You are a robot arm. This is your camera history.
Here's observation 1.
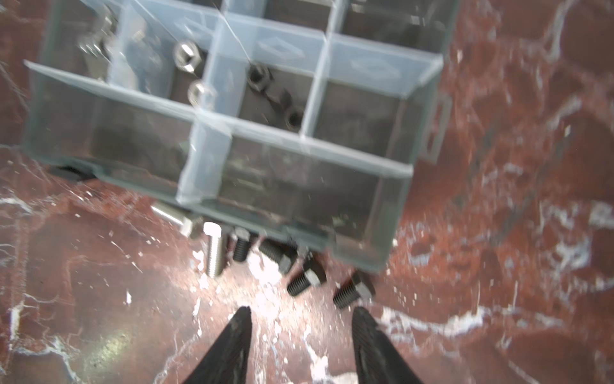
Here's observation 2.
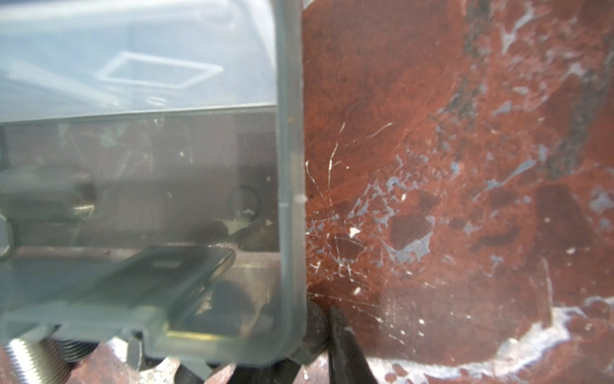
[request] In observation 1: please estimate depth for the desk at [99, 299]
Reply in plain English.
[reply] It's roughly 225 millimeters from the lens.
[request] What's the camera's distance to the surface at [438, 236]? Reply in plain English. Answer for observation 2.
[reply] I'd say 90 millimeters.
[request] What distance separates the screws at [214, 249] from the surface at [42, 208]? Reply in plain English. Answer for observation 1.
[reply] ~206 millimeters
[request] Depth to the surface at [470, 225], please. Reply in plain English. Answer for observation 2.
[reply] Roughly 88 millimeters from the viewpoint.
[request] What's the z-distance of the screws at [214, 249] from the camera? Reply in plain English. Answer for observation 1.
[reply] The depth is 193 millimeters.
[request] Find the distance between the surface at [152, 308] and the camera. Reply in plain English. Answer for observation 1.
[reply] I'd say 218 millimeters.
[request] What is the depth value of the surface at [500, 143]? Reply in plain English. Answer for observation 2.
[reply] About 84 millimeters from the camera.
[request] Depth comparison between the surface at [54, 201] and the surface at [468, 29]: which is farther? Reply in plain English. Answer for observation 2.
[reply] The farther one is the surface at [54, 201].
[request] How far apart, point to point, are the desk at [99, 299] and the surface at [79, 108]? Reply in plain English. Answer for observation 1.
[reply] Approximately 180 millimeters.
